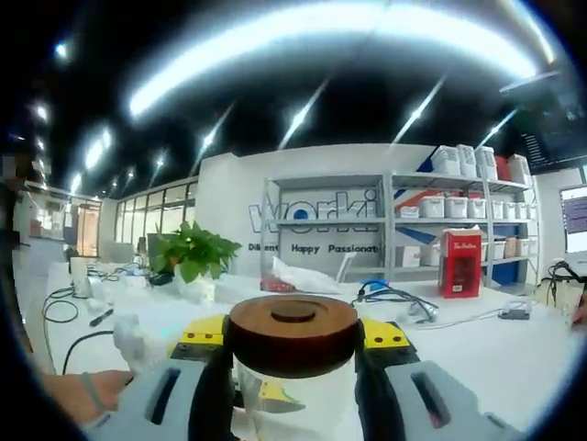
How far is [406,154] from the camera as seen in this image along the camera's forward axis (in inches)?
109.80

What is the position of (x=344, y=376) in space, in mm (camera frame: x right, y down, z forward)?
(72, 245, 242)

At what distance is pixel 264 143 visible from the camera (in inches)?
129.92

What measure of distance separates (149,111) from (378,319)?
3.608 m

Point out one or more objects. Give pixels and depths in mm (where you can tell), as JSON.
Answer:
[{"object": "round wooden lid", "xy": [293, 323], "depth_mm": 89}, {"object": "potted plant", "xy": [188, 255], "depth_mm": 647}, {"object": "glass can", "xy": [298, 409]}]

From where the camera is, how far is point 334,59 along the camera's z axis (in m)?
1.591

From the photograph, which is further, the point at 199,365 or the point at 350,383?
the point at 350,383

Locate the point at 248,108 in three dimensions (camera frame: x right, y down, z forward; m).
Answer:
(-0.776, -1.738, 2.486)

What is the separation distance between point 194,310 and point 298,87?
2.630 metres

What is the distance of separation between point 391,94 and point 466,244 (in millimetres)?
2462

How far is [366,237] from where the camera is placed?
267.4 cm

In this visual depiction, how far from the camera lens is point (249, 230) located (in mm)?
3119

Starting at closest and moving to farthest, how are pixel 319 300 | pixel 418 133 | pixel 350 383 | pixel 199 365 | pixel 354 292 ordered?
pixel 199 365 → pixel 319 300 → pixel 350 383 → pixel 354 292 → pixel 418 133

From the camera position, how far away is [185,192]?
13.412 feet

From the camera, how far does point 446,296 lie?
568 millimetres

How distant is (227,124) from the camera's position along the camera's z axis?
281.9 cm

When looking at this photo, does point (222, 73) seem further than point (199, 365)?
Yes

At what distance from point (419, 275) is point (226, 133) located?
12.284 feet
